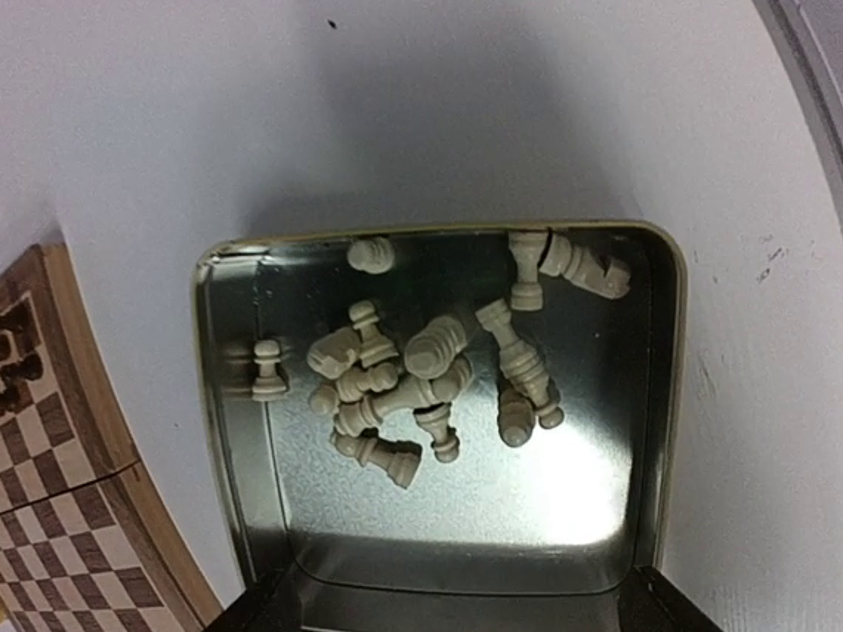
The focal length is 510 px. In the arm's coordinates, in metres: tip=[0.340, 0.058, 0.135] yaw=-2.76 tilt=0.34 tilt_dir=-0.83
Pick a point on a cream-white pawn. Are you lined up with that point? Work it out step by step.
Cream-white pawn: at (370, 450)
Where the gripper would land: (495, 421)
Gap right in the picture ≈ -0.056 m
Gap up in the picture ≈ -0.016 m
Picture right, in the arm's axes = (cos(yaw), sin(yaw)) = (cos(-2.76), sin(-2.76)) = (-0.928, -0.372)
Picture up, in the arm's axes = (-sin(yaw), cos(yaw)) = (0.372, -0.928)
Move = gap right × picture right + gap up × picture up = -0.056 × (-0.928, -0.372) + (-0.016) × (0.372, -0.928) = (0.046, 0.036) m
Target = tip + move = (0.340, 0.058) + (0.046, 0.036) = (0.386, 0.094) m
Distance to move = √(0.046² + 0.036²) = 0.058 m
Lined up (within 0.02 m)? 0.058 ≥ 0.02, so no
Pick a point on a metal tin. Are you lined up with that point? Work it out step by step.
Metal tin: at (497, 561)
Where the gripper would land: (495, 421)
Gap right in the picture ≈ 0.001 m
Gap up in the picture ≈ -0.081 m
Picture right, in the arm's axes = (cos(yaw), sin(yaw)) = (cos(-2.76), sin(-2.76)) = (-0.928, -0.372)
Picture up, in the arm's axes = (-sin(yaw), cos(yaw)) = (0.372, -0.928)
Move = gap right × picture right + gap up × picture up = 0.001 × (-0.928, -0.372) + (-0.081) × (0.372, -0.928) = (-0.031, 0.075) m
Target = tip + move = (0.340, 0.058) + (-0.031, 0.075) = (0.309, 0.133) m
Distance to move = √((-0.031)² + 0.075²) = 0.081 m
Lined up (within 0.02 m)? 0.081 ≥ 0.02, so no
